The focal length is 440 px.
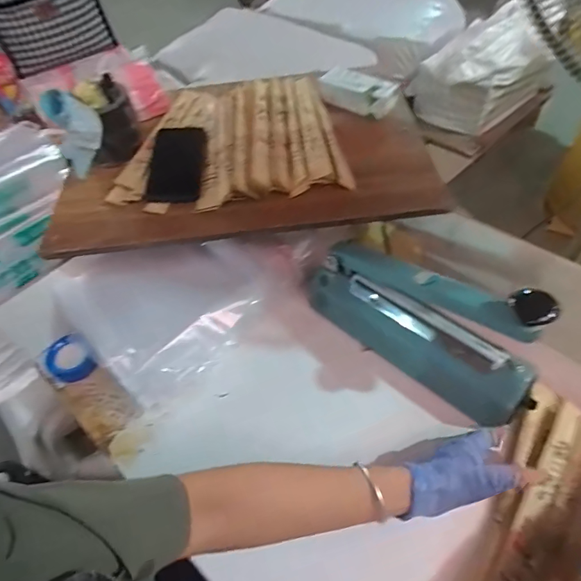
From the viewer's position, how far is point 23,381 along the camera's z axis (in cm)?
80.6

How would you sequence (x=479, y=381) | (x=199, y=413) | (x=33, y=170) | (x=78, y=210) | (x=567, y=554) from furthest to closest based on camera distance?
(x=33, y=170)
(x=78, y=210)
(x=199, y=413)
(x=479, y=381)
(x=567, y=554)

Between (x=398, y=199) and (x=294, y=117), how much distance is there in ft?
0.75

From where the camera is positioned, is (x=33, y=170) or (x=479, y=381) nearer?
(x=479, y=381)

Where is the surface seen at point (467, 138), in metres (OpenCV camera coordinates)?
(0.590, -0.509, 1.465)

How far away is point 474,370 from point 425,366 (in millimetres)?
74

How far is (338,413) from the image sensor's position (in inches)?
23.03

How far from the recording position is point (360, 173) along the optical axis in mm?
623

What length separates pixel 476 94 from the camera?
55.01 inches

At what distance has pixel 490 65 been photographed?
54.10 inches

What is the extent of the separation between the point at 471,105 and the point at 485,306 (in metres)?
1.19

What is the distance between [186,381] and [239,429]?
3.85 inches

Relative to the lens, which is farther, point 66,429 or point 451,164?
point 451,164

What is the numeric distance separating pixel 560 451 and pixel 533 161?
1.59m

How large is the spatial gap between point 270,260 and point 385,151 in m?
0.23

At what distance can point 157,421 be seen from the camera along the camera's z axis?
59.8 centimetres

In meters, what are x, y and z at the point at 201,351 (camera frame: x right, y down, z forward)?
(-0.117, 0.080, 0.577)

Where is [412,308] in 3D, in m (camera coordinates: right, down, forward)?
(0.154, 0.022, 0.554)

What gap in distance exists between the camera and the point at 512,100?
160.1cm

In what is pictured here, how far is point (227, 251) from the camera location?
2.117ft

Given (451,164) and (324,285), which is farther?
(451,164)

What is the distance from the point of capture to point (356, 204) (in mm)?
599

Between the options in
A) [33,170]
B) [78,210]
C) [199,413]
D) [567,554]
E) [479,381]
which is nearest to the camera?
[567,554]
